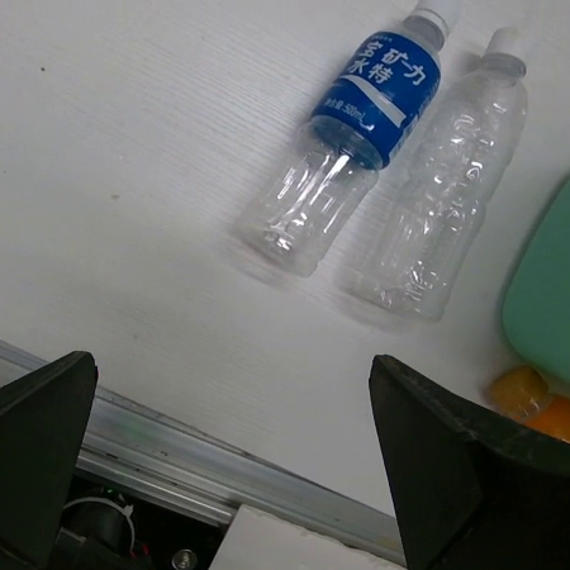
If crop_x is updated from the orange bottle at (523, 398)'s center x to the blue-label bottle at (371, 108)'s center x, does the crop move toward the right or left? Left.
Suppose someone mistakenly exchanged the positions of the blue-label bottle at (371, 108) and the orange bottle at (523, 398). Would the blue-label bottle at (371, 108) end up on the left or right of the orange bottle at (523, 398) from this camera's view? Right.
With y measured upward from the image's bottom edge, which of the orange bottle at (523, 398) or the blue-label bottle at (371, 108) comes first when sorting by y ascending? The orange bottle.
